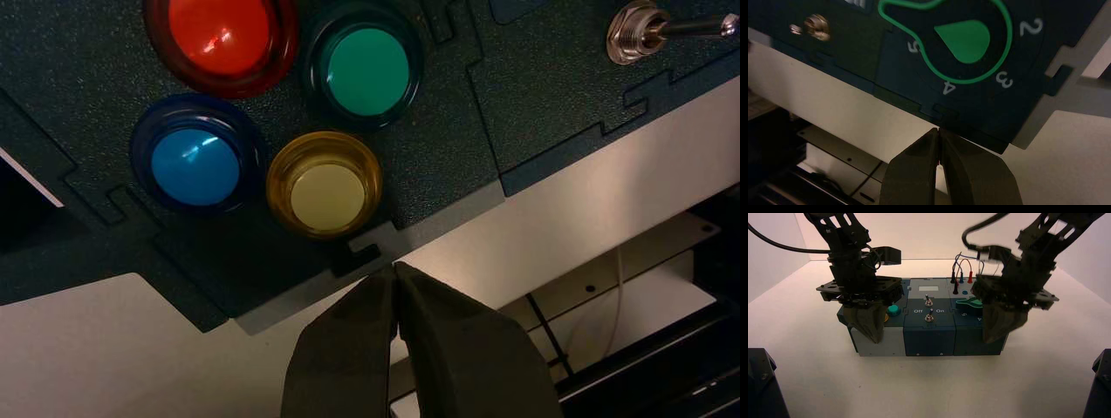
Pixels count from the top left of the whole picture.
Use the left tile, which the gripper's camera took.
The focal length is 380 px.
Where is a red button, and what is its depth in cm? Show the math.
Position in the image: (220, 33)
Edges: (155, 49), (297, 49)
Apparent size = 297 - 155 = 142 px
True size ~ 3.0 cm
Depth = focal length * true size / apparent size = 380 * 3.0 / 142 = 8.0 cm
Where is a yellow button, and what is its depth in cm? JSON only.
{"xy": [328, 194], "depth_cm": 10.2}
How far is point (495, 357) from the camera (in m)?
0.073
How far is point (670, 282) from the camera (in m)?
0.426
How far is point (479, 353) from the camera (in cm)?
7.5
